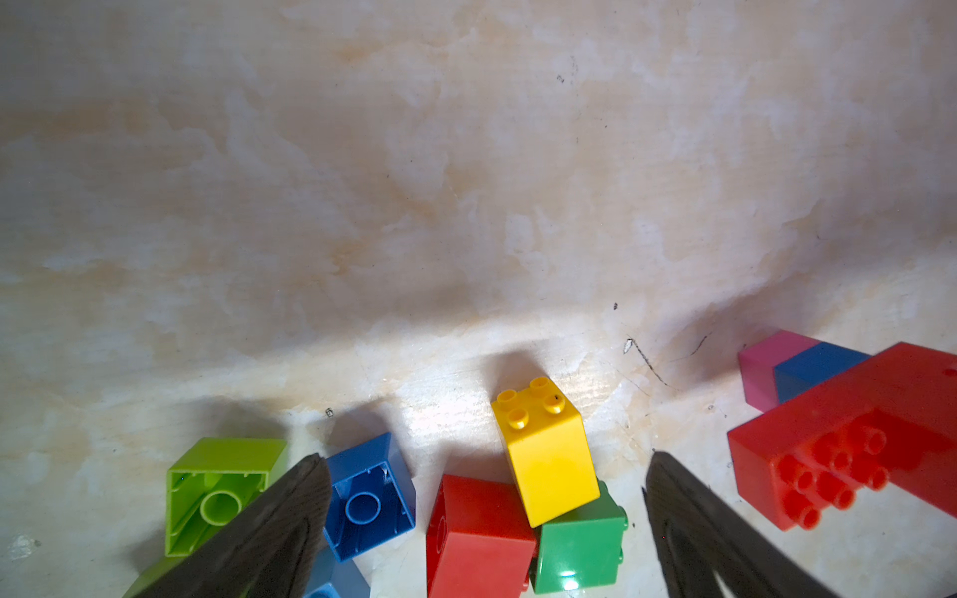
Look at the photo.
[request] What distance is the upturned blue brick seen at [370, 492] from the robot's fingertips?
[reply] 2.4 in
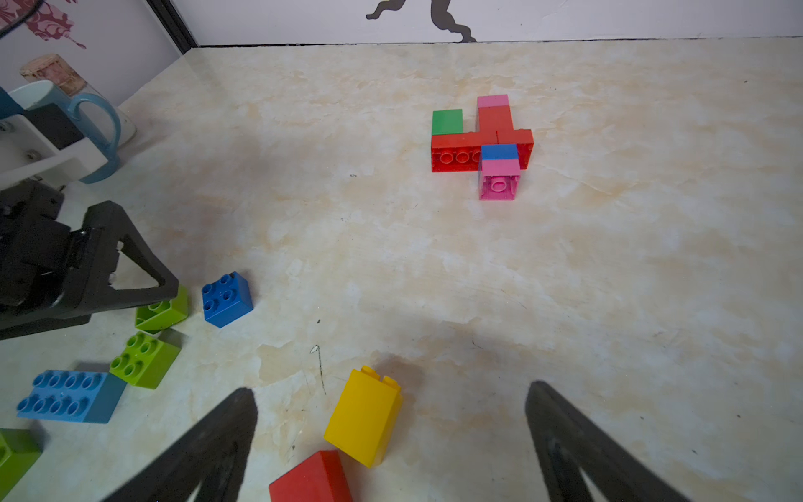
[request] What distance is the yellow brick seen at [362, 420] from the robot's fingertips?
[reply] 3.4 in
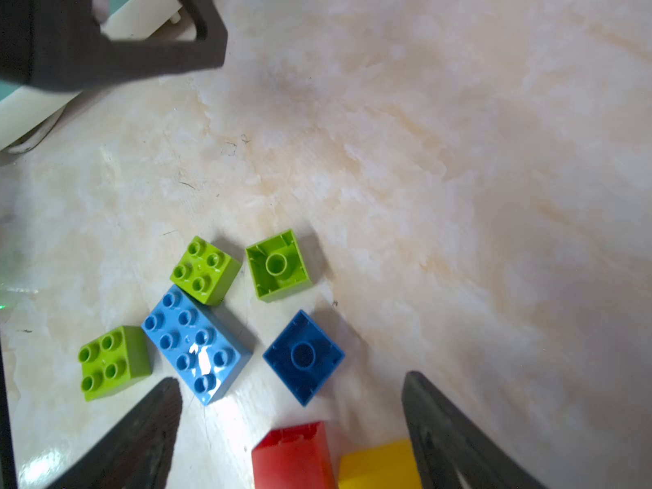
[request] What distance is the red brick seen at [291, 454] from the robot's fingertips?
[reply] 2.0 in
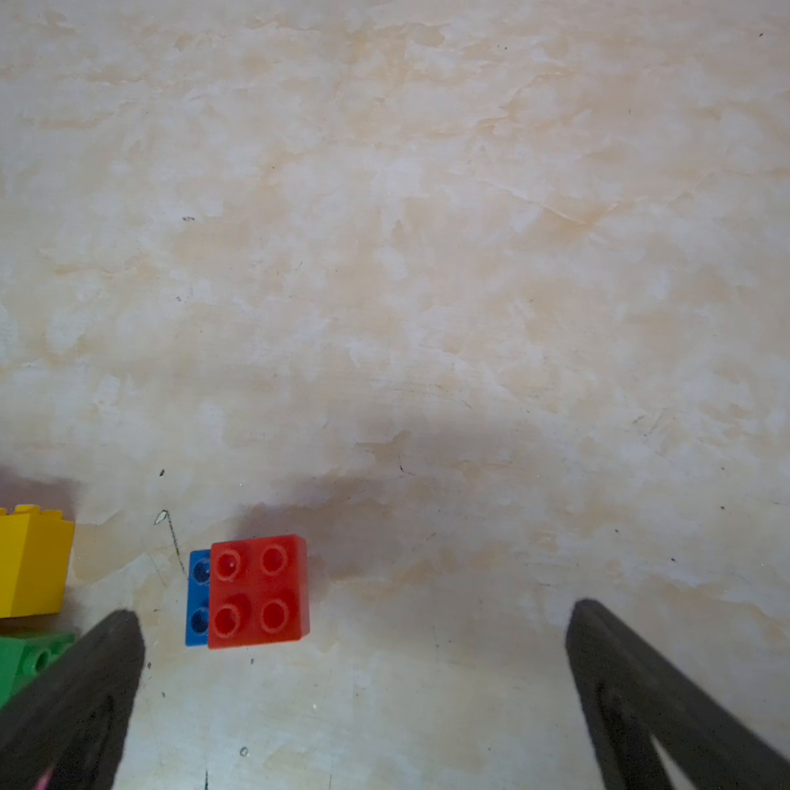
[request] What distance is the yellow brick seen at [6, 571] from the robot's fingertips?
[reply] 6.9 in
